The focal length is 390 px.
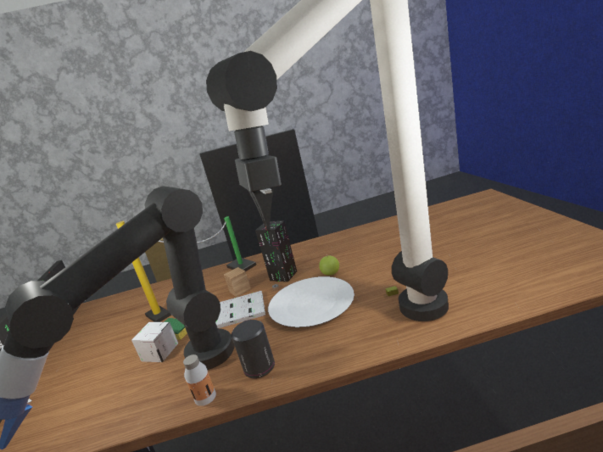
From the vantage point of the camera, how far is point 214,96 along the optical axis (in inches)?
25.60

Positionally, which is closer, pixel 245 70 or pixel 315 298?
pixel 245 70

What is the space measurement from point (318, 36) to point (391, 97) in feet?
0.646

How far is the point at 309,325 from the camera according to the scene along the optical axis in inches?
39.03

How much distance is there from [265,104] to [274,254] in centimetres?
66.7

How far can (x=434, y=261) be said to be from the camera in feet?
2.924

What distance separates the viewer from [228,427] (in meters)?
1.916

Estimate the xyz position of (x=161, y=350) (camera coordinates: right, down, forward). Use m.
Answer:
(-0.359, 0.320, 1.006)

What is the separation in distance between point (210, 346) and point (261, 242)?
381mm

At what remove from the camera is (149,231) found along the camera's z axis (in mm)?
806

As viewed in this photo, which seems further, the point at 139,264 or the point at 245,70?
the point at 139,264

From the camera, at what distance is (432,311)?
0.917m

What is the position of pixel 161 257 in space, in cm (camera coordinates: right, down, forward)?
(-76.3, 17.2, 213.5)

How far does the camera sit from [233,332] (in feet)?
2.846

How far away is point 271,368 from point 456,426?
3.867 feet

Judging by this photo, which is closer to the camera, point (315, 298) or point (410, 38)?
point (410, 38)

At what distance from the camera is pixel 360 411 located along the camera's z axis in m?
1.839

